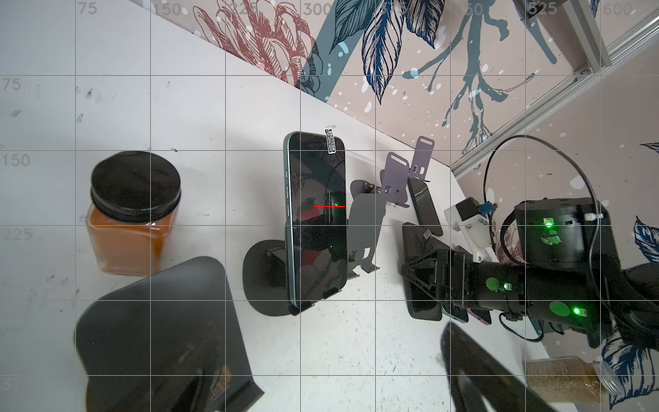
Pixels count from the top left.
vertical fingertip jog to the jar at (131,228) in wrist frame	up by 0.4 inches
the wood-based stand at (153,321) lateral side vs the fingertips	left
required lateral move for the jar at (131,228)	left
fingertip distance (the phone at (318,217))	5.0 inches
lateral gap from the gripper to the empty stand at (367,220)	right by 2.1 inches
